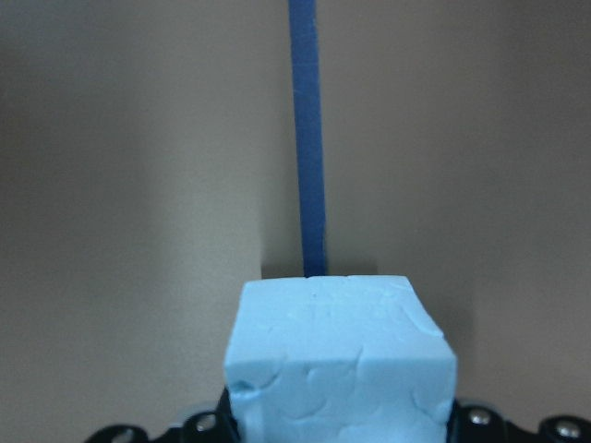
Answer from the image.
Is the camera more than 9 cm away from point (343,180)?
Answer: Yes
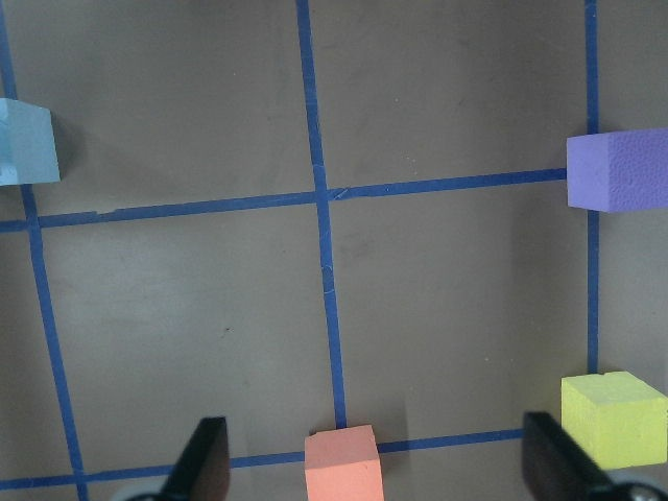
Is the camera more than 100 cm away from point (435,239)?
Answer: No
